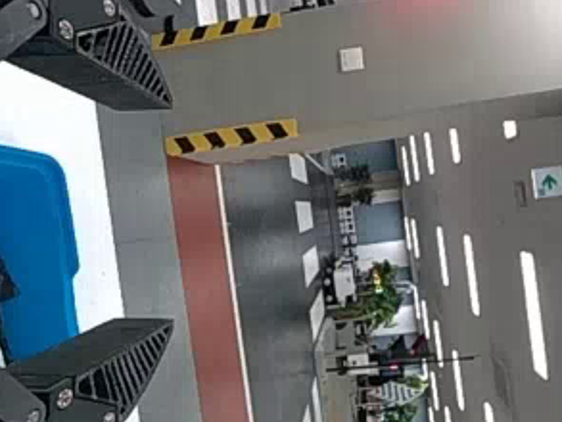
Estimate the extra distance from the camera to the spot at 296,129 compared with the bin at 35,233.
[a] 1.14 m
[b] 0.40 m
[c] 1.94 m
[d] 0.67 m
c
If I'm looking through this camera, how far away is the spot at 526,376?
[a] 7.00 m
[b] 3.96 m
b
Distance of the spot at 419,196 from camera < 9 m?
[a] Yes
[b] No
a
What's the difference between how far the spot at 261,188 is and how far the spot at 357,39 is from the camera?
[a] 2.41 m
[b] 1.56 m
a
What is the distance between the camera and the spot at 211,225?
[a] 1.47 m
[b] 6.62 m
[c] 0.69 m
[d] 3.11 m
d
Find the distance between the spot at 290,223 and the camera.
[a] 6.14 m
[b] 10.99 m
a
